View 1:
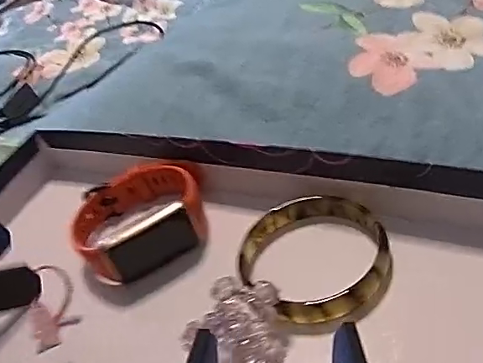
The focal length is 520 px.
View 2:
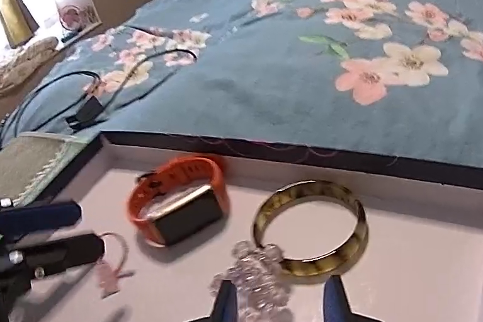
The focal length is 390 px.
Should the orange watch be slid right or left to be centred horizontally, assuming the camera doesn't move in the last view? right
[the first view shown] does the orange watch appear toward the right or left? left
